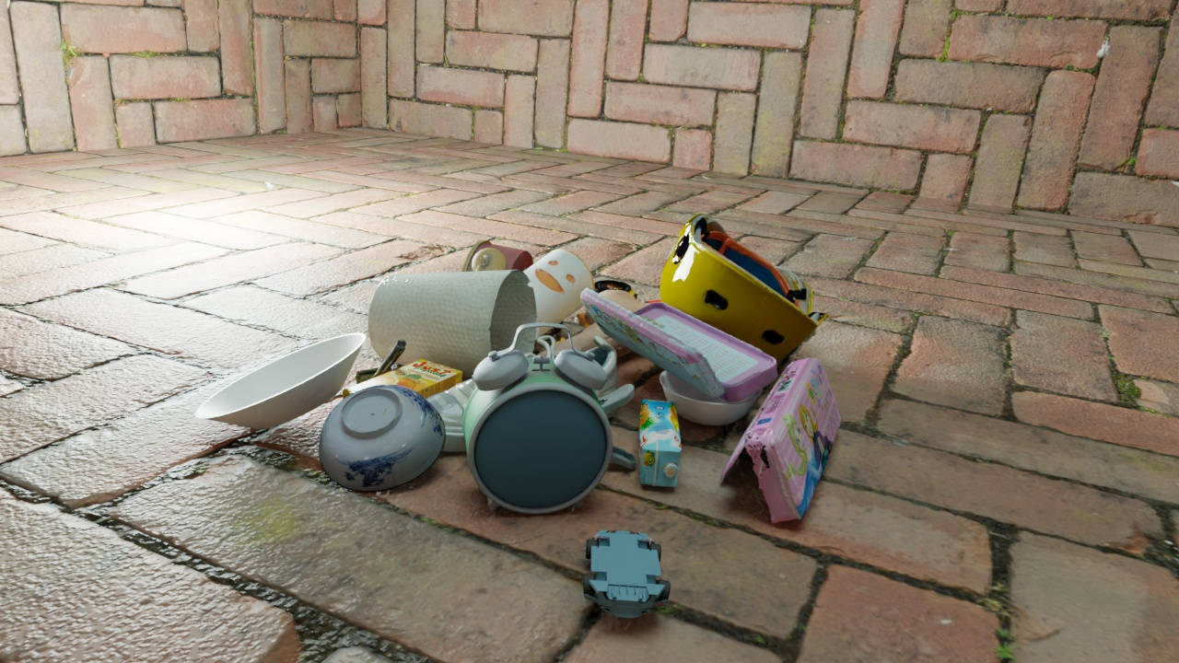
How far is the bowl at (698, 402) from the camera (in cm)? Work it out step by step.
Endpoints: (659, 379), (755, 402)
True span ≈ 10.8 cm
Apparent span = √((755 − 659)² + (402 − 379)²) = 99 px
Focal length ≈ 850 px
Distance = focal length × true span ÷ apparent span = 850 × 10.8 ÷ 99 = 92.7 cm
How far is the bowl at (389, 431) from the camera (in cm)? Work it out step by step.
Endpoints: (319, 438), (444, 438)
True span ≈ 11.2 cm
Apparent span = 444 − 319 = 125 px
Distance = focal length × true span ÷ apparent span = 850 × 11.2 ÷ 125 = 76.2 cm
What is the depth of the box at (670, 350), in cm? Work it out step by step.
Endpoints: (580, 297), (766, 386)
True span ≈ 22.5 cm
Apparent span = √((766 − 580)² + (386 − 297)²) = 206 px
Distance = focal length × true span ÷ apparent span = 850 × 22.5 ÷ 206 = 92.8 cm
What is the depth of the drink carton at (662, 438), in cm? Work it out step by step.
Endpoints: (662, 400), (658, 487)
True span ≈ 8.4 cm
Apparent span = √((662 − 658)² + (487 − 400)²) = 87 px
Distance = focal length × true span ÷ apparent span = 850 × 8.4 ÷ 87 = 82.1 cm
